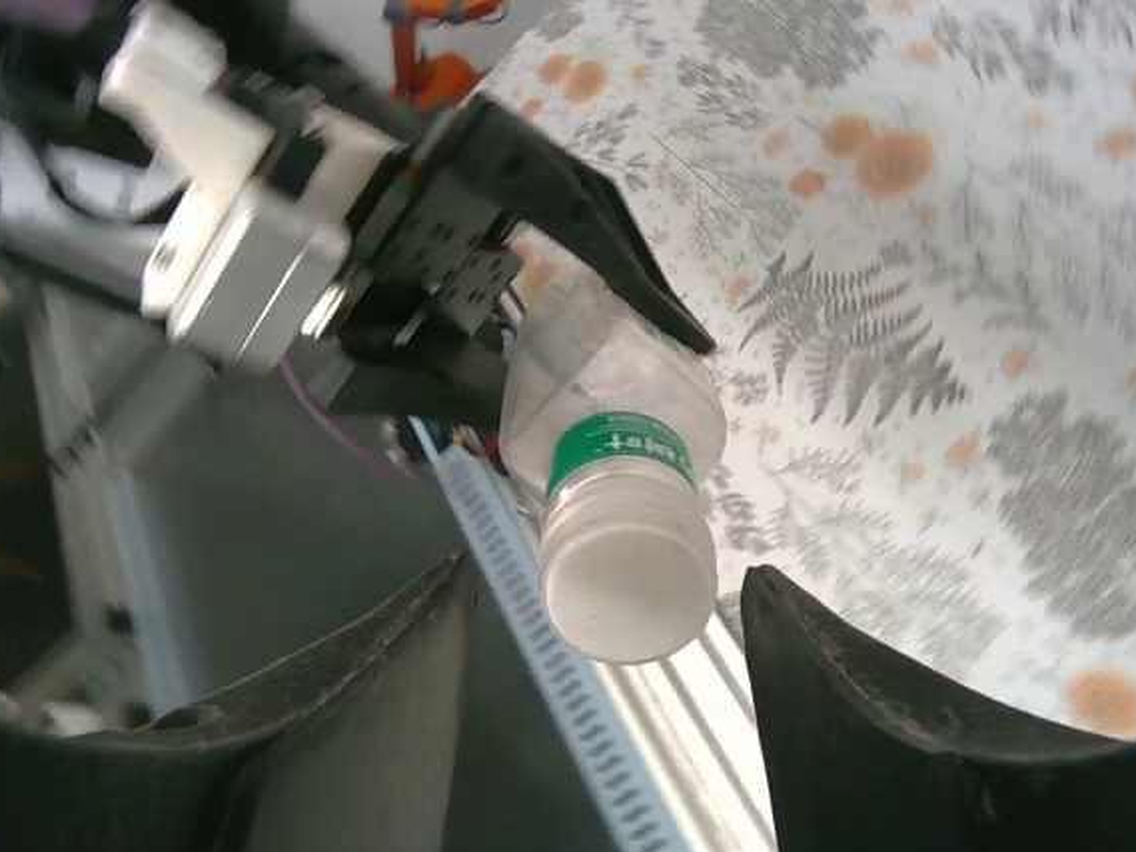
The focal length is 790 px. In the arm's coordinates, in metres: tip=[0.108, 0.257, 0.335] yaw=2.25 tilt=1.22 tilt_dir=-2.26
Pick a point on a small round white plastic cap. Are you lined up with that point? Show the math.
Small round white plastic cap: pixel (627, 579)
Going straight down, the gripper lands at: (659, 592)
Offset right in the picture ≈ -0.005 m
Offset up in the picture ≈ 0.003 m
Picture right, in the arm's axes = (cos(yaw), sin(yaw)) = (cos(2.25), sin(2.25)) = (-0.628, 0.778)
Picture up, in the arm's axes = (-sin(yaw), cos(yaw)) = (-0.778, -0.628)
Move = offset right × picture right + offset up × picture up = -0.005 × (-0.628, 0.778) + 0.003 × (-0.778, -0.628) = (0.001, -0.006) m
Goal = tip + move = (0.108, 0.257) + (0.001, -0.006) = (0.109, 0.251) m
Distance to move = √(0.001² + (-0.006)²) = 0.006 m
Lined up (within 0.02 m)? 0.006 < 0.02, so yes
